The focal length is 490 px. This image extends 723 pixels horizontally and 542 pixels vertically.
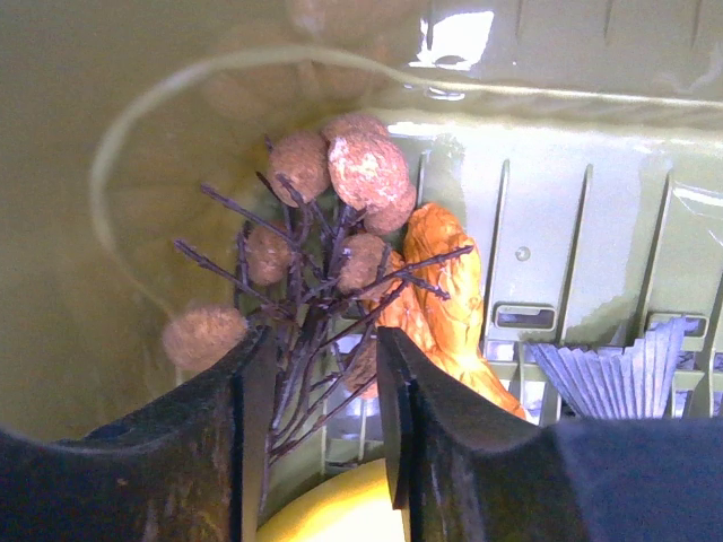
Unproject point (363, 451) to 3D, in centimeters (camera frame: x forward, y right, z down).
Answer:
(21.1, 0.1, 7.8)

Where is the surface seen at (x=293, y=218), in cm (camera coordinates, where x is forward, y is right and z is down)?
(16.9, -2.4, -1.8)

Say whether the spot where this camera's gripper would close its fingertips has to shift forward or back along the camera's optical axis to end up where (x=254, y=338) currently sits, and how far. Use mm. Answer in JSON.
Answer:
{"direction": "back", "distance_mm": 21}

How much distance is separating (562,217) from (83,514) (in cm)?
18.6

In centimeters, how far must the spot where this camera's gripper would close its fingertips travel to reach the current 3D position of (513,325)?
9.1

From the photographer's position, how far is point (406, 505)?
0.290 feet

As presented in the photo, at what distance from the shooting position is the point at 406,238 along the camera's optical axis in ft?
0.581

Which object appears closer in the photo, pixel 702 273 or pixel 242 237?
pixel 242 237

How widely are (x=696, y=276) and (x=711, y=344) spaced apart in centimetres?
3.1

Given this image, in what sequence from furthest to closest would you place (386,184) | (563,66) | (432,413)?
1. (563,66)
2. (386,184)
3. (432,413)

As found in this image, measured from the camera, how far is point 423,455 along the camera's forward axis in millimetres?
68

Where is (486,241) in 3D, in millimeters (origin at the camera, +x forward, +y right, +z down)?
(194, 49, -12)

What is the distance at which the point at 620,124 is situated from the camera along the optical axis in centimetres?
18.3

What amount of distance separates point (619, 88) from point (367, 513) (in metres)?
0.184

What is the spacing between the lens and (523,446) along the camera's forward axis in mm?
40

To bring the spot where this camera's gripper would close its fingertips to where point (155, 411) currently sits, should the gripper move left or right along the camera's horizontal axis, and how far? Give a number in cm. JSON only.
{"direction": "left", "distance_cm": 2.4}

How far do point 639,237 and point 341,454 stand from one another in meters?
0.152

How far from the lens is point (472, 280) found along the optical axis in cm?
17.0

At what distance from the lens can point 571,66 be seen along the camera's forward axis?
0.591 ft

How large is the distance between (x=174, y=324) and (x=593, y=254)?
15.9 centimetres

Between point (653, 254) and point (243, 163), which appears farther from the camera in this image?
point (653, 254)

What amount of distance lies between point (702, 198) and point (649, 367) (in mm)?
69

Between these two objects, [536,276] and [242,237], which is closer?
[242,237]

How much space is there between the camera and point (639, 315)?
0.658 ft

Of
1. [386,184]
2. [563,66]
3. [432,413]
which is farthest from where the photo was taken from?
[563,66]

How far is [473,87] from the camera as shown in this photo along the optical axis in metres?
0.178

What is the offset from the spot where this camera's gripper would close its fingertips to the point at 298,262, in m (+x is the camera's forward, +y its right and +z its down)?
(0.016, -0.011, -0.022)
